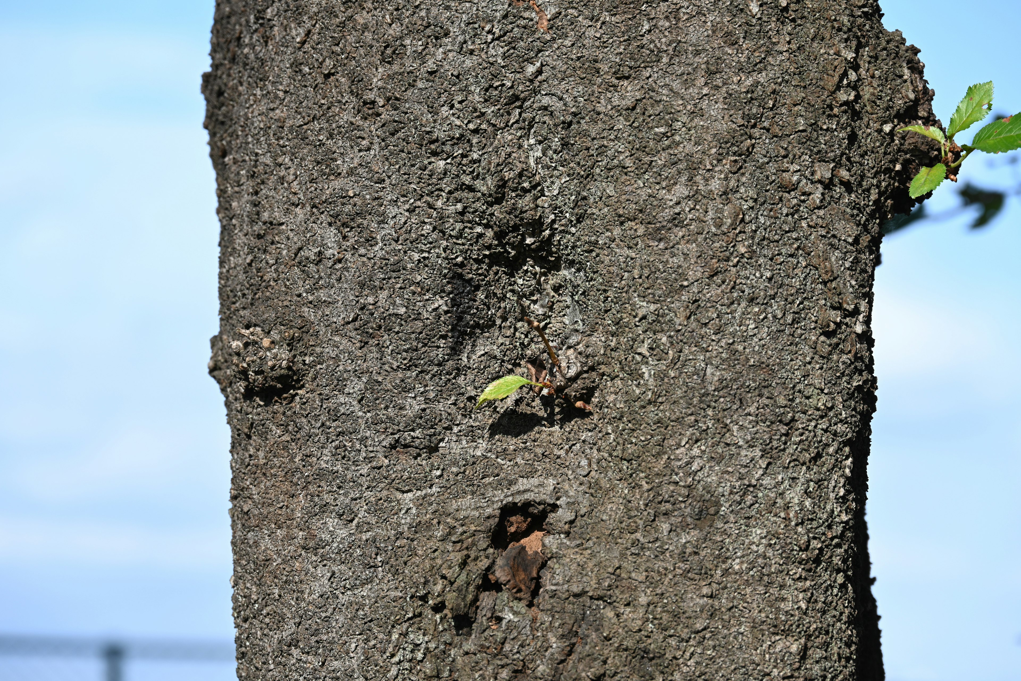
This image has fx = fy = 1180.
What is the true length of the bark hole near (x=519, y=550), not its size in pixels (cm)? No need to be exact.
5

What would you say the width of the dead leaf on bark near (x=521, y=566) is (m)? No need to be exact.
0.02

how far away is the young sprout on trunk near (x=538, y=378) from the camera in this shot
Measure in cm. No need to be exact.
62

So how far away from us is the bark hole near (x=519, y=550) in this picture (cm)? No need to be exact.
60

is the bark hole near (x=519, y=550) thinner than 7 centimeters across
yes

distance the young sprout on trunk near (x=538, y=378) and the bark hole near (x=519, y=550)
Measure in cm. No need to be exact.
9

